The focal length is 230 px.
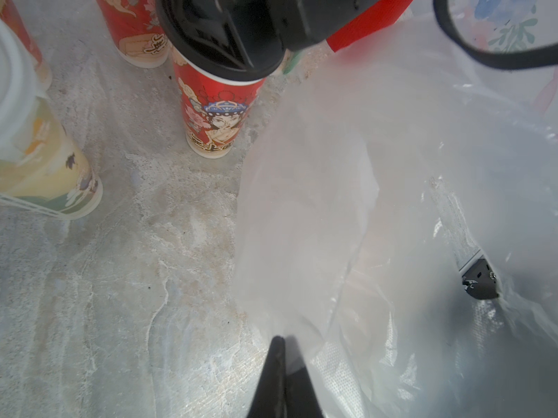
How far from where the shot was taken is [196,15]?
5.26 inches

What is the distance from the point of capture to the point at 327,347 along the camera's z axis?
308mm

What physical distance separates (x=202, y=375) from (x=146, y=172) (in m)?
0.223

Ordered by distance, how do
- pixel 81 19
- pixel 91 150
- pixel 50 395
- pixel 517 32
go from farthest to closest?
pixel 517 32, pixel 81 19, pixel 91 150, pixel 50 395

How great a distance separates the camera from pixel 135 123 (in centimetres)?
28.7

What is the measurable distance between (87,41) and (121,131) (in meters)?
0.109

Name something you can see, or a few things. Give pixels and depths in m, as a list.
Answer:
- black domed lid (203,35): 0.138 m

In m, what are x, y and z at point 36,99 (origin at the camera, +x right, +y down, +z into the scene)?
(-0.120, -0.051, 0.123)

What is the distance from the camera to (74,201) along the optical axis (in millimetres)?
210

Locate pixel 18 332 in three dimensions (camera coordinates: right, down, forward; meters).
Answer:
(-0.233, 0.103, 0.217)

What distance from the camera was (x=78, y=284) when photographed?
9.37 inches

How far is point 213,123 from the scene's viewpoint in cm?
21.4

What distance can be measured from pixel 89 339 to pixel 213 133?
22.3 centimetres

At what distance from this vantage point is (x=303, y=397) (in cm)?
6.3

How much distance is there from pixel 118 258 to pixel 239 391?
7.57 inches

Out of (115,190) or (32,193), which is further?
(115,190)

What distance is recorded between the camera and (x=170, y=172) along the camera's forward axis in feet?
0.950
